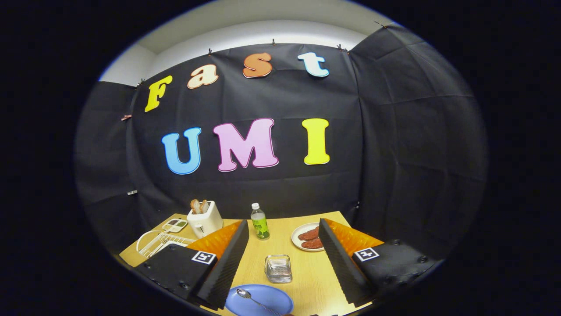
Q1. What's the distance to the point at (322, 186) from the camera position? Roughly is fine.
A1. About 0.86 m.

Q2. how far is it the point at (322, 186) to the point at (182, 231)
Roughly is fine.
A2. About 0.91 m.

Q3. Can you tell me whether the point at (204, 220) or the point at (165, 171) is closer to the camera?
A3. The point at (204, 220).

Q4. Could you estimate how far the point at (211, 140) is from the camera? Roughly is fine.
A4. About 0.74 m.

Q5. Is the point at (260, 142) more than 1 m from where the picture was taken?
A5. No.

